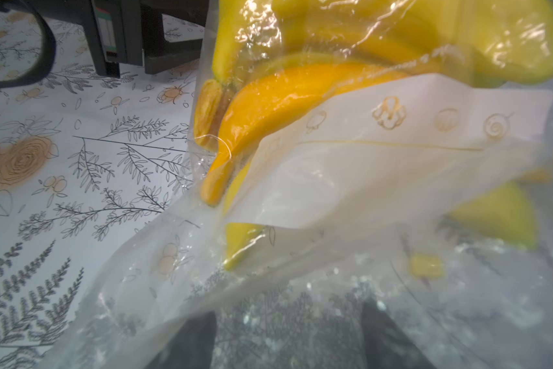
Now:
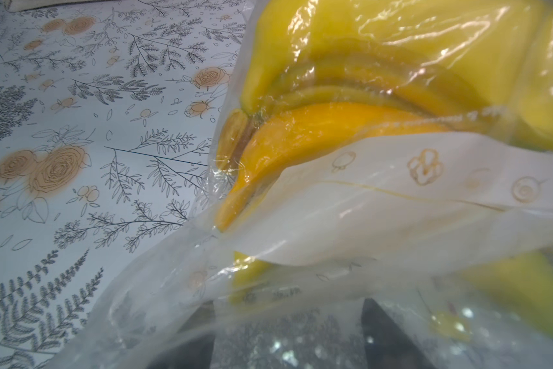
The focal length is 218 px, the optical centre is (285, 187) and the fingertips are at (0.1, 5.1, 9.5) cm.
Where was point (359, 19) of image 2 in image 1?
out of view
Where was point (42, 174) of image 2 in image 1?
[6, 167]
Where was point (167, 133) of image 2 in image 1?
[138, 119]
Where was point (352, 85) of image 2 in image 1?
[317, 47]
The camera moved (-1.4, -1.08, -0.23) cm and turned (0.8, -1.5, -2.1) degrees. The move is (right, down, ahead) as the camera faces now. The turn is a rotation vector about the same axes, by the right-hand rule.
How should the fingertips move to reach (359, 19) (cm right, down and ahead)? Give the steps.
Match in image 1: out of view, so can't triangulate
Depth by eye ≈ 10.4 cm
Right of the camera ≈ 3.5 cm
Down from the camera ≈ -7.5 cm
From the fingertips = (right, down, depth) - fingertips = (3.5, -7.5, 10.4) - (0.1, 5.1, 9.5) = (3.4, -12.6, 0.9) cm
Between the fingers? no
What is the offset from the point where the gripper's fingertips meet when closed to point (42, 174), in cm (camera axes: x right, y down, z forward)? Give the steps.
Match in image 1: (6, 167)
Lens distortion: small
Corrected for the turn = (6, 167) rotated by (-0.8, 1.5, 2.1) degrees = (22, 161)
Disparity in x = 22 - 42 = -20 px
Pixels from centre = 22 - 285 = -263 px
Depth = (focal length × move right - pixels from centre × move ahead) / disparity = (218 × (-1.4) - (-263) × (-0.23)) / (-20) = (-305.2 - 60.49) / (-20) = -365.69 / (-20) = 18.3 cm
Right of the camera = (x - centre x) × depth / focal length = (42 - 285) × 18.3 / 218 = -20.4 cm
Down from the camera = (y - centre y) × depth / focal length = (174 - 187) × 18.3 / 218 = -1.1 cm
From the fingertips = (right, down, depth) - fingertips = (-20.4, -1.1, 18.3) - (0.1, 5.1, 9.5) = (-20.5, -6.2, 8.8) cm
Between the fingers? no
